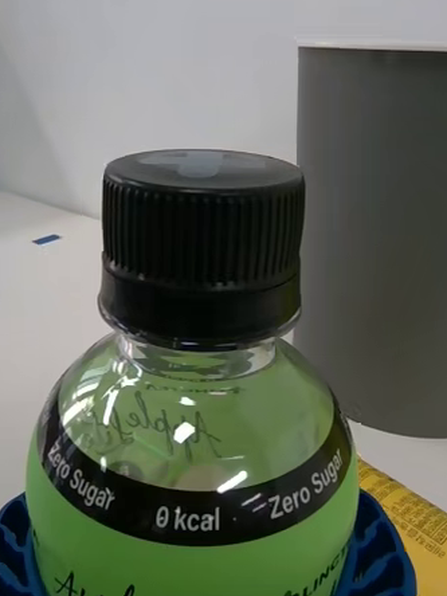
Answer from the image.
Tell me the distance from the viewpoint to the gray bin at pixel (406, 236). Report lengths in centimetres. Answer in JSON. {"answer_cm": 29.2}
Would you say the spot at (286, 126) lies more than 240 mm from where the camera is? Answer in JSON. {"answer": true}
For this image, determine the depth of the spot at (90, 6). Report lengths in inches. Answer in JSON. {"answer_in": 24.3}
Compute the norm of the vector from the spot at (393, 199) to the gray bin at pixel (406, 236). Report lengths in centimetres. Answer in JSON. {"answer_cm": 2.2}
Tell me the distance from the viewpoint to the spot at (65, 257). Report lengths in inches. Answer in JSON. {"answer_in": 23.6}
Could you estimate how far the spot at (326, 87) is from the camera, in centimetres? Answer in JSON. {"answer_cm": 29.0}
